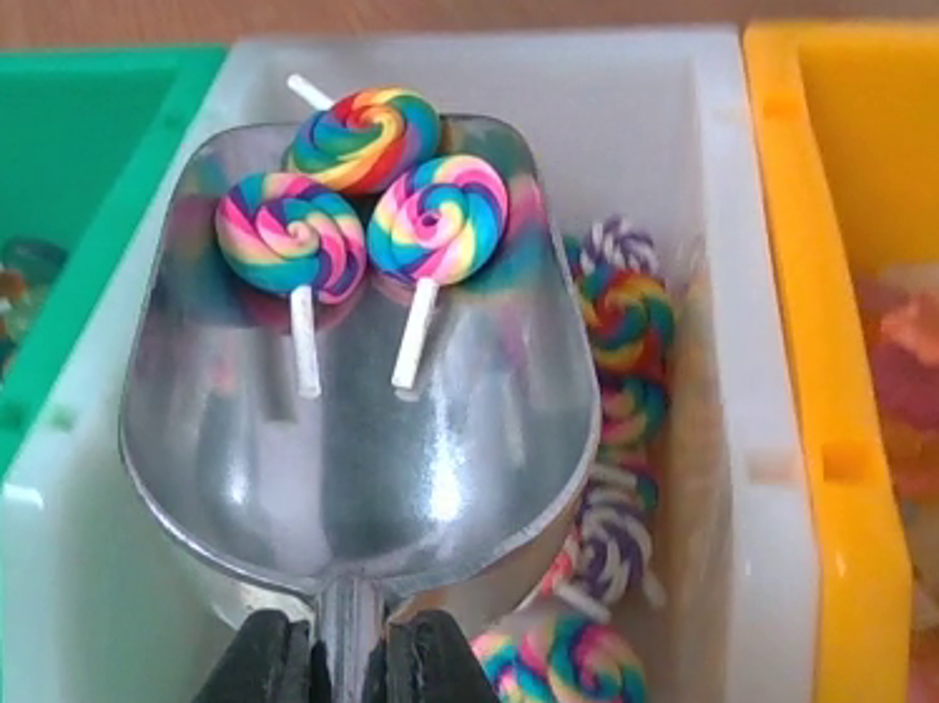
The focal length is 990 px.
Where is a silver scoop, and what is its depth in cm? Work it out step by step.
Pixel: (372, 500)
Edge pixels: (193, 558), (595, 437)
Apparent span = sqrt((595 - 193)^2 + (558 - 437)^2) = 420 px
Real span: about 4.9 cm
Depth = focal length * real span / apparent span = 990 * 4.9 / 420 = 11.6 cm
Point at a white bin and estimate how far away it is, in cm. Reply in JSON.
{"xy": [633, 116], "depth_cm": 22.9}
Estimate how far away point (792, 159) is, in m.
0.185
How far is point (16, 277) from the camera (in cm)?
29.2
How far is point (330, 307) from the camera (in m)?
0.159
